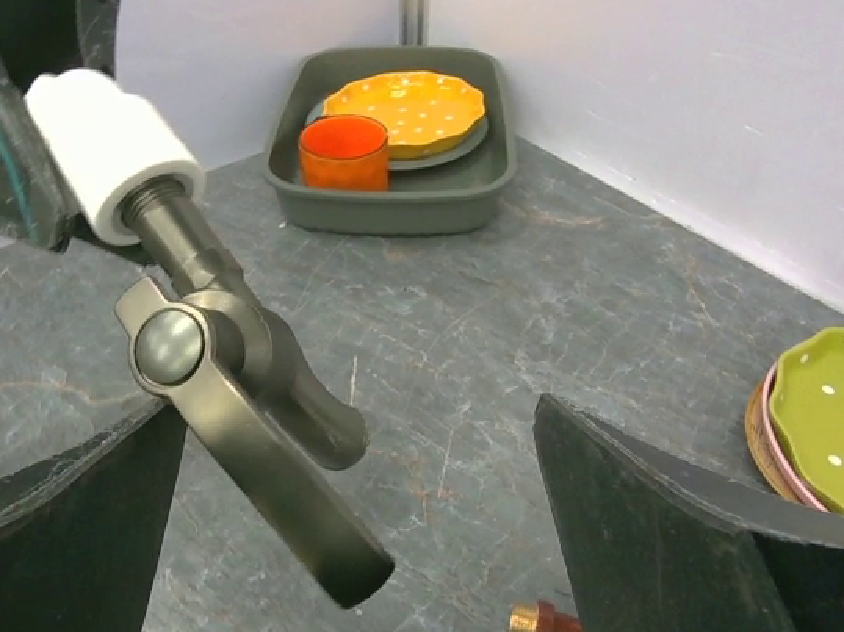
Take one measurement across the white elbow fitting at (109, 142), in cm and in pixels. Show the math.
True size ≈ 3.5 cm
Edges: (65, 176), (155, 109)
Size in pixels = sqrt((155 - 65)^2 + (176 - 109)^2) = 112 px
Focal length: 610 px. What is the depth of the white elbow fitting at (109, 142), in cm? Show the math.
Depth = focal length * true size / size in pixels = 610 * 3.5 / 112 = 19.1 cm
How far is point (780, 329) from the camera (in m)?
0.51
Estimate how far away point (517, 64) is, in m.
0.75
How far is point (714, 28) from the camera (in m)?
0.54
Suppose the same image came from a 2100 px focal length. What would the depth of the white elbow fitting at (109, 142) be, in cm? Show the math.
Depth = focal length * true size / size in pixels = 2100 * 3.5 / 112 = 65.6 cm
